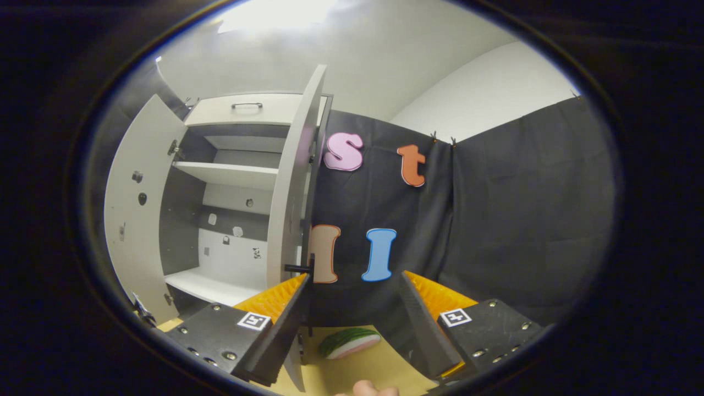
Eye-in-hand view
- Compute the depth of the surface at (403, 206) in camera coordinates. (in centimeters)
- 84 centimeters
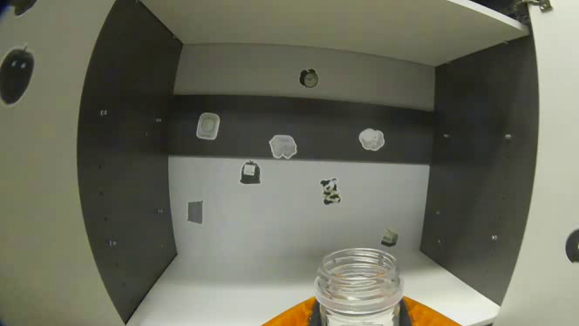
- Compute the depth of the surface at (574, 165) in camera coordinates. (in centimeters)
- 17 centimeters
